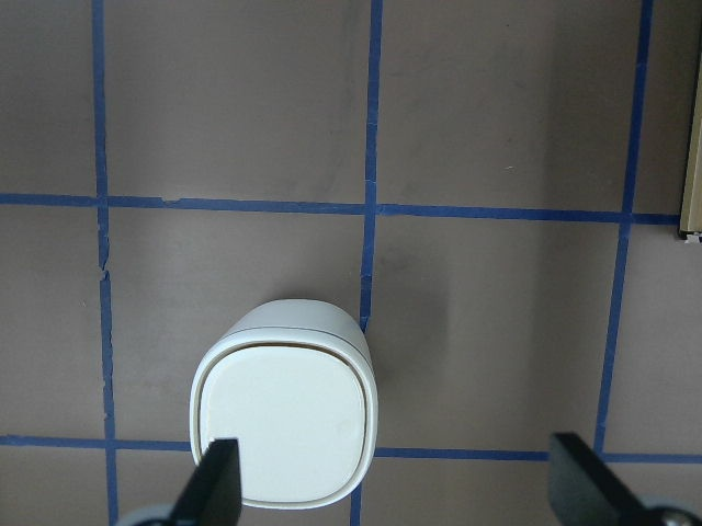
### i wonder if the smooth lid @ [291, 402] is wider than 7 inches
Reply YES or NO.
NO.

